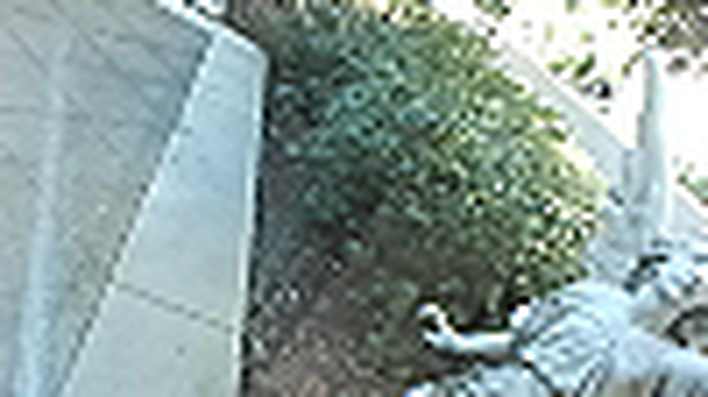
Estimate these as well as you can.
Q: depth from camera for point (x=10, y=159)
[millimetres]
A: about 2111 mm
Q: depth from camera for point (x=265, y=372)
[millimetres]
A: about 1982 mm
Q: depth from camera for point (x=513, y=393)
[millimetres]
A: about 1046 mm
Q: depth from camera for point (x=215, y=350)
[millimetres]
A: about 1906 mm
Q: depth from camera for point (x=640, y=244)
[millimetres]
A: about 1055 mm
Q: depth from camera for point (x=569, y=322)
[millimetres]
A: about 1016 mm
